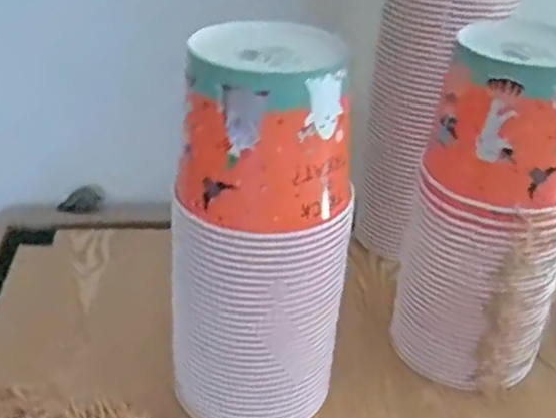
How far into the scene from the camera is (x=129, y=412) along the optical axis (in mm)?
647

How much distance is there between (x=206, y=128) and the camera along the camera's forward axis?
55.2 centimetres

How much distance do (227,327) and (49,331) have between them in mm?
333

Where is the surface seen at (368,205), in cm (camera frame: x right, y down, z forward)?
(12.9, -0.5, 99.2)

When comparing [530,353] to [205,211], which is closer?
[205,211]

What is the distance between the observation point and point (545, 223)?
0.656 meters

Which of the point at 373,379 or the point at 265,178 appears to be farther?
the point at 373,379

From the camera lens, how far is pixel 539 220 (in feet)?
2.118

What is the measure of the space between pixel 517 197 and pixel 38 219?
26.89 inches

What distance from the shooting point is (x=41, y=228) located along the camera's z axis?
1.008 m

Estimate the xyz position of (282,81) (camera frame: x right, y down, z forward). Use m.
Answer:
(0.003, -0.094, 0.520)

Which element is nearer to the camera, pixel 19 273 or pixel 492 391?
pixel 492 391

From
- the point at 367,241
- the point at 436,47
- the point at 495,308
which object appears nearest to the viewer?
the point at 495,308

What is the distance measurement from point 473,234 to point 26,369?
21.89 inches

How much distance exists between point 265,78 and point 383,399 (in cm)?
38.8

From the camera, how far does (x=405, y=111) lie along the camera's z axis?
3.097 ft

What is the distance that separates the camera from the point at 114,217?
0.973 metres

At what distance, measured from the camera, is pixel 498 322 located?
0.707 metres

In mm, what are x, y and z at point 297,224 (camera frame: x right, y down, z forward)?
(16, 13, 570)

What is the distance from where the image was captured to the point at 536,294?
690mm

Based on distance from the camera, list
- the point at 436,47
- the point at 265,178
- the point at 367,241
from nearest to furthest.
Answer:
the point at 265,178 → the point at 436,47 → the point at 367,241

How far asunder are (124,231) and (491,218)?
0.495 metres

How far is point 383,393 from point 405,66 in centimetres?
42.6
